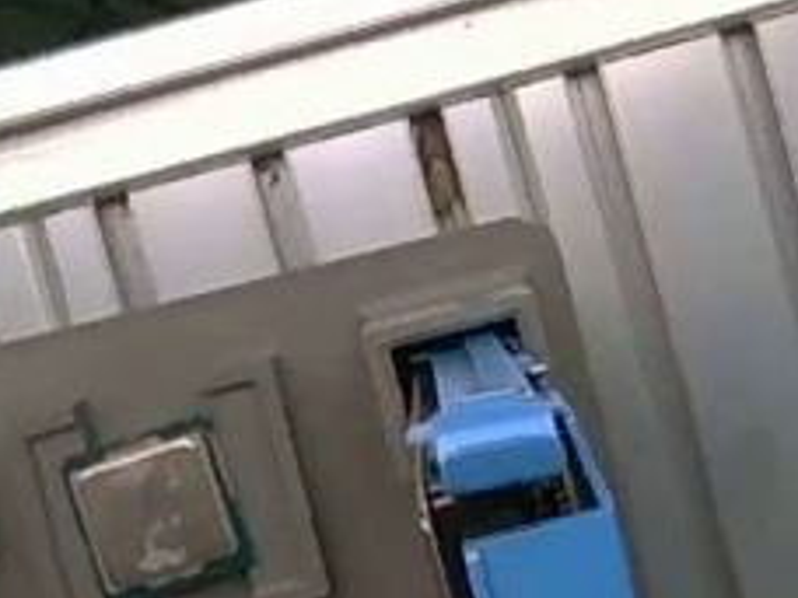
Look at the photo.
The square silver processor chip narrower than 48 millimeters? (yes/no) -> Yes
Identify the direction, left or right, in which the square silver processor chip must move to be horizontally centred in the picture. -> right
